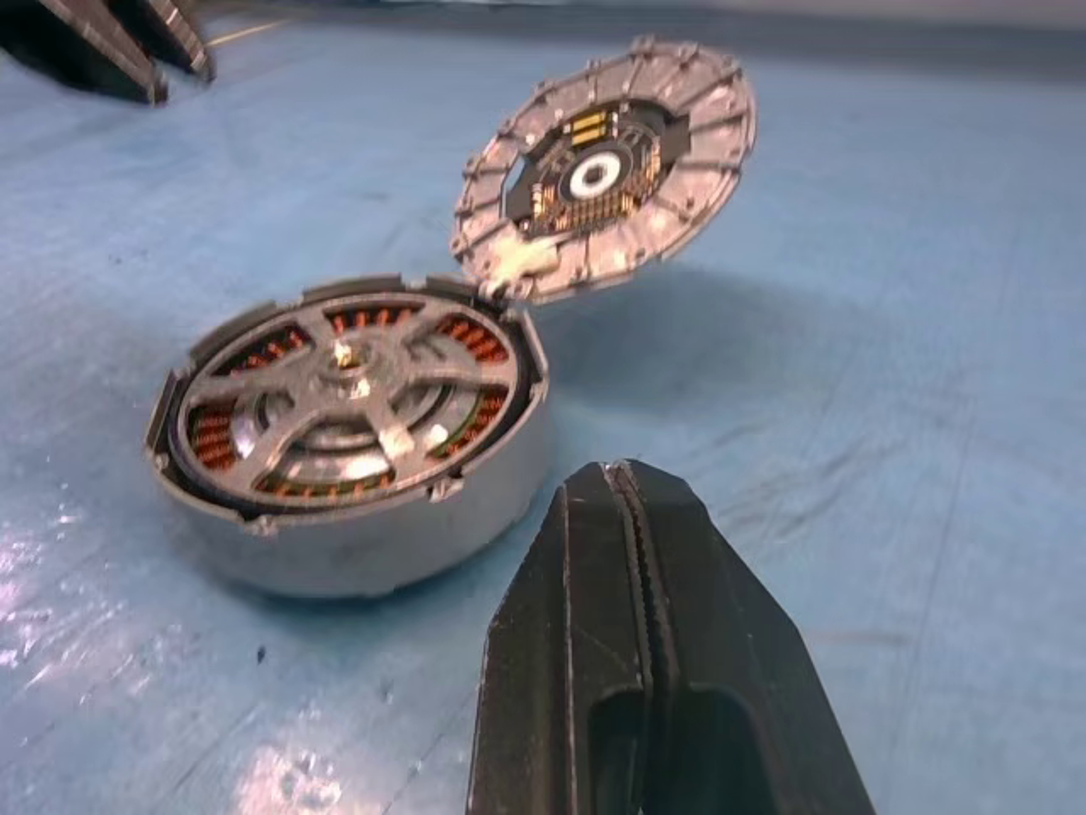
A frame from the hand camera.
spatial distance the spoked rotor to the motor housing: 39mm
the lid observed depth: 196mm
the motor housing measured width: 87mm
